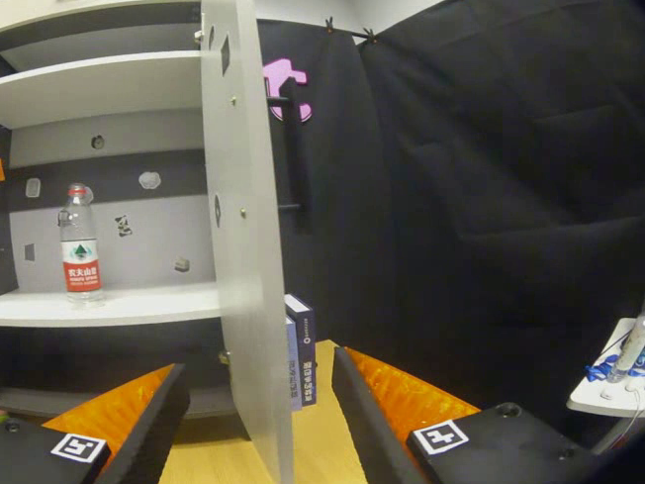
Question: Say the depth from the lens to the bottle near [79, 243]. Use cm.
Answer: Roughly 41.8 cm.

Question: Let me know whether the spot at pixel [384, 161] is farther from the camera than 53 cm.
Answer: yes

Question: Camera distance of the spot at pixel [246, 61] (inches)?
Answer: I'd estimate 8.2 in.

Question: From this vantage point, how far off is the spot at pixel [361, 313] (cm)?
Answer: I'd estimate 124.1 cm.

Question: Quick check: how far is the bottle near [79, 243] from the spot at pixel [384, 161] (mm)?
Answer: My estimate is 1156 mm.

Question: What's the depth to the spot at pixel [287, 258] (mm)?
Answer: 1085 mm.

